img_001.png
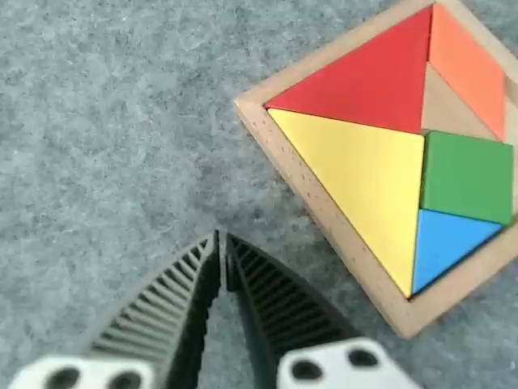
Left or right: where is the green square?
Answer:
right
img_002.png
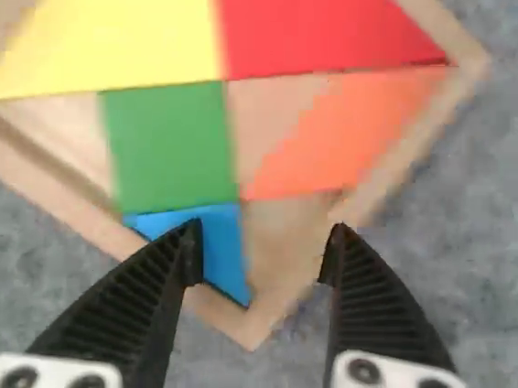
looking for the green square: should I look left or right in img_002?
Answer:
left
